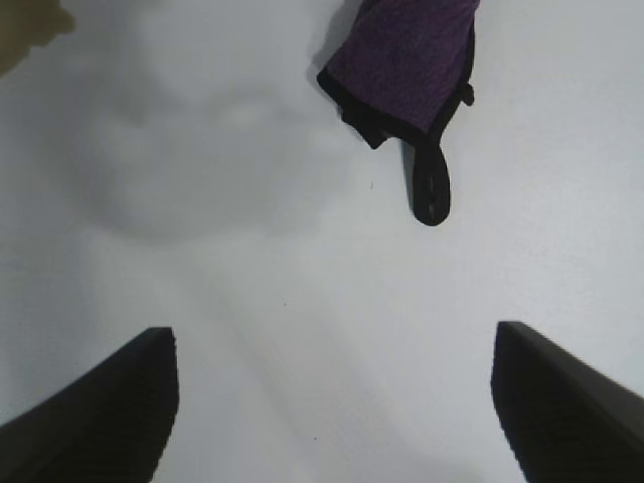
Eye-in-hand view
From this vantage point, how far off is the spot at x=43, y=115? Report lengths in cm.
26.1 cm
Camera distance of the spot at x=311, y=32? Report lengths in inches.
9.5 in
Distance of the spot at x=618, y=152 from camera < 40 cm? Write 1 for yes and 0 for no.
1
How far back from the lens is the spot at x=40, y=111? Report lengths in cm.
26.1 cm
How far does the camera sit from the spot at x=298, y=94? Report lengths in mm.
247 mm
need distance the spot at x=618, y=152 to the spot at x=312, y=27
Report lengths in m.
0.152 m
